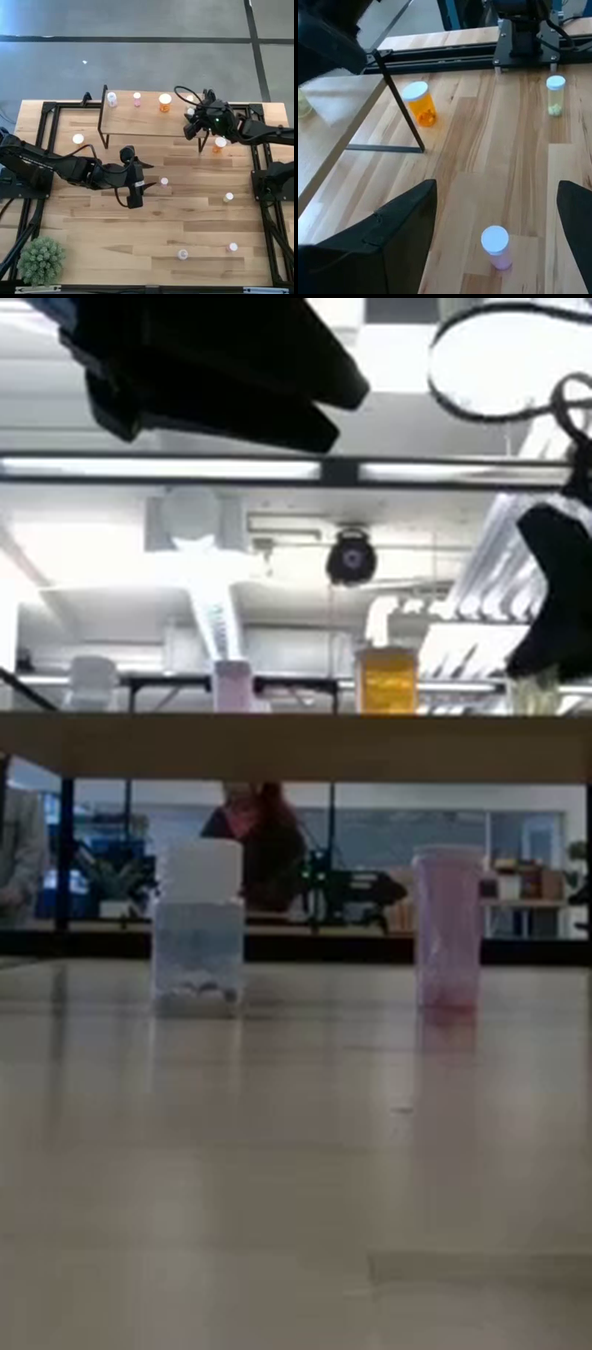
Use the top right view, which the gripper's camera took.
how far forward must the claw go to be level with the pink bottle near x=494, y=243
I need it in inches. 4.2 in
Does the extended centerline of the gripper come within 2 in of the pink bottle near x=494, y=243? nope
